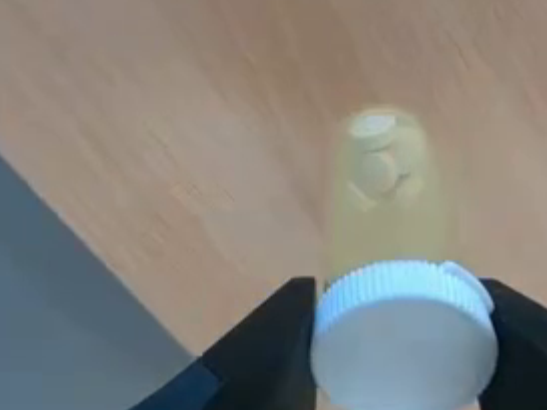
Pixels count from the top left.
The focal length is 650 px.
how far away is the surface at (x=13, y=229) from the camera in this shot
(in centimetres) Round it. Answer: About 23 cm.
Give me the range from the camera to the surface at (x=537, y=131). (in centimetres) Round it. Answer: Around 15 cm.
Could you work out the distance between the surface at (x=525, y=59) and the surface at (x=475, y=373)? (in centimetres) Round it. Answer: It's about 9 cm.
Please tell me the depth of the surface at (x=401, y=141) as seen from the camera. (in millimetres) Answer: Roughly 155 mm from the viewpoint.
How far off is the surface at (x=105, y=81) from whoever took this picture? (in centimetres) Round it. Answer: Roughly 16 cm.
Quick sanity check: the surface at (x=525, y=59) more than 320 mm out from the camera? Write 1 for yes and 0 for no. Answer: 0
